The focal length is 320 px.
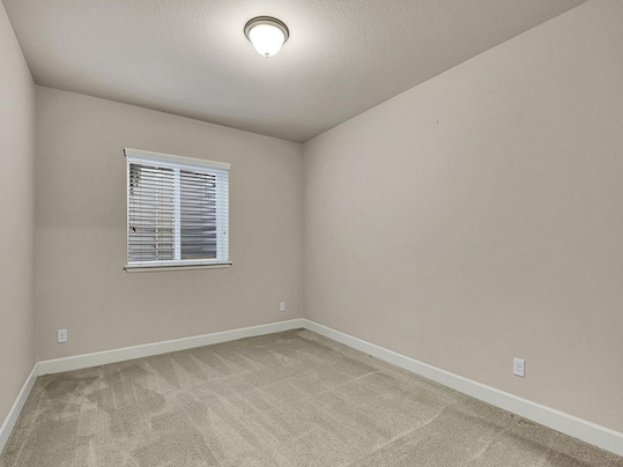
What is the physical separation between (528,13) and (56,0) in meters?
2.84

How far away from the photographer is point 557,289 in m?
2.05

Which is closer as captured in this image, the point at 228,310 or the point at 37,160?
the point at 37,160

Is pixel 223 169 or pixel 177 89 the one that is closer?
pixel 177 89

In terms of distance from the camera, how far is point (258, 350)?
349 cm

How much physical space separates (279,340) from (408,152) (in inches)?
101

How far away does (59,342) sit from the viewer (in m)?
2.88

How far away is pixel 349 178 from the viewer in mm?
3725

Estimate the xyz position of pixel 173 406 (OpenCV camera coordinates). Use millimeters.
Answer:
(-1013, 1274, 2296)

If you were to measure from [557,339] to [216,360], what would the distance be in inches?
112

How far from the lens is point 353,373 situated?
9.49 ft

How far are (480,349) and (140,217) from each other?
3.37 metres

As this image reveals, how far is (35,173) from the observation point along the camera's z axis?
2819 mm

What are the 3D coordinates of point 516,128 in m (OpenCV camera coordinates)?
(1.41, -0.72, 2.27)

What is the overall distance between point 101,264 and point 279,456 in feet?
8.21

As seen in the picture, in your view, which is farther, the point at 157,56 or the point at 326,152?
the point at 326,152

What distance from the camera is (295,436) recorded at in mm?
1956

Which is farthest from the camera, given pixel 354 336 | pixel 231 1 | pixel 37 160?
pixel 354 336

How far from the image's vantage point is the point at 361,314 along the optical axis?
139 inches

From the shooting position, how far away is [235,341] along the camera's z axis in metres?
3.80

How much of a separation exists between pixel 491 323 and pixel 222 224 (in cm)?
294

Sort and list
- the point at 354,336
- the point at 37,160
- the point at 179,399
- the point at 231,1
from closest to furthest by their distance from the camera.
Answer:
the point at 231,1
the point at 179,399
the point at 37,160
the point at 354,336

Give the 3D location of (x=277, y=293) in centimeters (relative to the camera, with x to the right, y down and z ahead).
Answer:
(-45, 80, 426)
